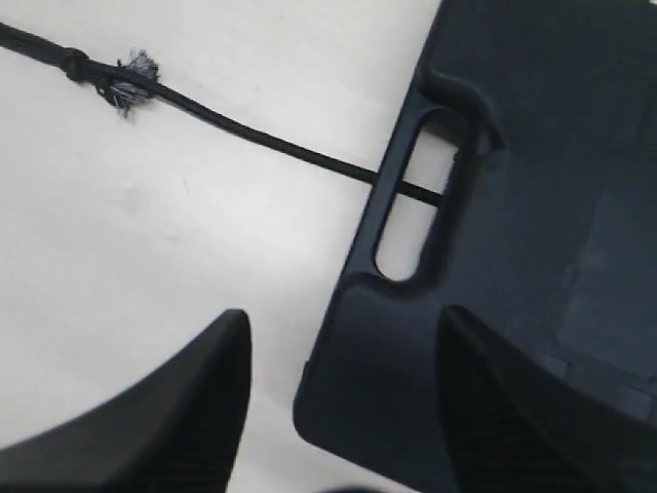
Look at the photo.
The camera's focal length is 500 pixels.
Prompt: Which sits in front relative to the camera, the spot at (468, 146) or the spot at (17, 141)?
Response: The spot at (468, 146).

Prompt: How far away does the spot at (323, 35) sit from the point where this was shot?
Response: Roughly 0.324 metres.

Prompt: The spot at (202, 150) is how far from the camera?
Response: Roughly 0.317 metres.

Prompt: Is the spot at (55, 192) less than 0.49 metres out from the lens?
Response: Yes.

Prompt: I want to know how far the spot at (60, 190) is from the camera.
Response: Roughly 0.320 metres.

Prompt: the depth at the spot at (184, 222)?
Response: Roughly 0.310 metres.

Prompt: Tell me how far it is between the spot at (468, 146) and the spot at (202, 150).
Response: Roughly 0.161 metres.

